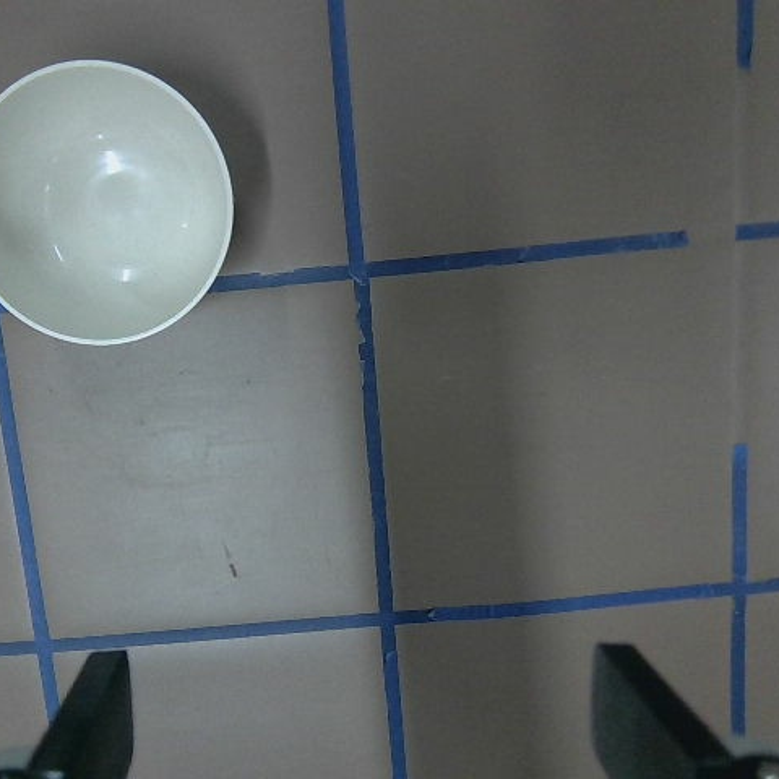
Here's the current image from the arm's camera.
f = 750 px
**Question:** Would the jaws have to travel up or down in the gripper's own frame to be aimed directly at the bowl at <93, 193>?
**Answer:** Up.

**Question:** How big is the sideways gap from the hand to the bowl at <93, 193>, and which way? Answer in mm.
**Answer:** Left: 144 millimetres.

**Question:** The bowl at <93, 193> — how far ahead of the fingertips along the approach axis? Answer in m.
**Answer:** 0.331 metres.

